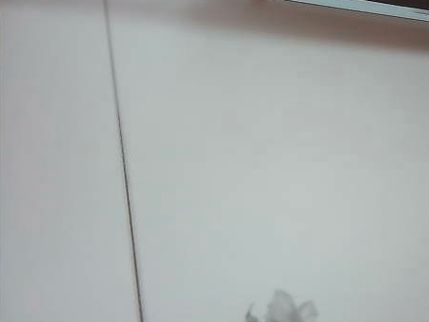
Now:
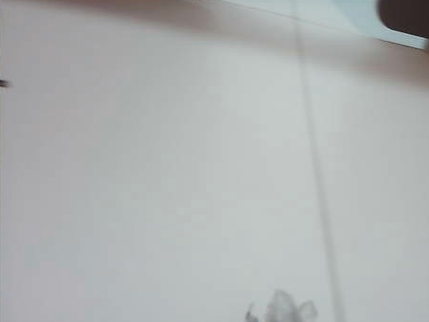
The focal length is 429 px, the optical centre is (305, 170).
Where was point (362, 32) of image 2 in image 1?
out of view
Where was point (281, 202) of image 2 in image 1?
[80, 172]
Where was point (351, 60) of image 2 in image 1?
[171, 10]
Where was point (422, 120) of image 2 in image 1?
[250, 65]
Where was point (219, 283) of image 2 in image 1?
out of view
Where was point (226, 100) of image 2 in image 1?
[8, 69]
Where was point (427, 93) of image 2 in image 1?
[256, 37]
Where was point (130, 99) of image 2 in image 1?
out of view
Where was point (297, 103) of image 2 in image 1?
[103, 62]
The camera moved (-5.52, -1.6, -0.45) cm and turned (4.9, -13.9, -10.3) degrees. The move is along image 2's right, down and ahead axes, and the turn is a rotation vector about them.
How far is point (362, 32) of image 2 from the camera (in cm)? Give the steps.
Same point in image 1: out of view, so can't triangulate
Estimated depth ≈ 61.2 cm
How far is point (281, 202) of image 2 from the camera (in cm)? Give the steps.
Same point in image 1: (80, 172)
Lens distortion: small
With the camera's turn undone = (80, 172) rotated by (-4.9, 13.9, 10.3) degrees = (199, 179)
Shift in x = 199 − 281 = -82 px
Pixels from centre = 199 − 305 = -106 px
Depth = (focal length × move right − pixels from centre × move ahead) ÷ shift = (429 × (-5.52) − (-106) × (-0.45)) ÷ (-82) = (-2368.08 − 47.7) ÷ (-82) = -2415.78 ÷ (-82) = 29.5 cm
